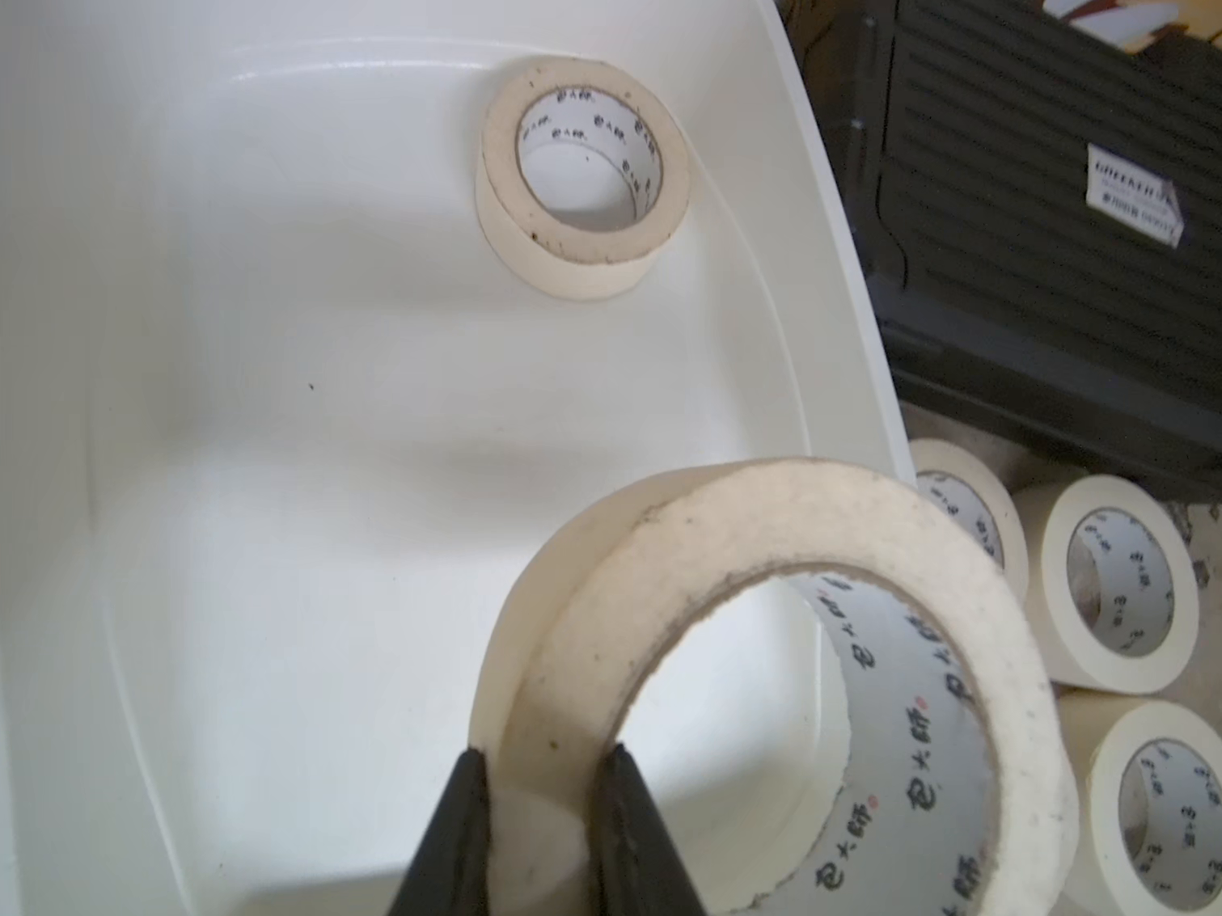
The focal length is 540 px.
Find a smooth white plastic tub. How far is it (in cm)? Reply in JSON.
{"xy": [289, 426], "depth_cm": 26.4}
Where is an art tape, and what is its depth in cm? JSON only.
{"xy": [580, 163], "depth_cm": 32.4}
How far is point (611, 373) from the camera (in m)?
0.305
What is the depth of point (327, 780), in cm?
24.2
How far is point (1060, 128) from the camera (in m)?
0.312
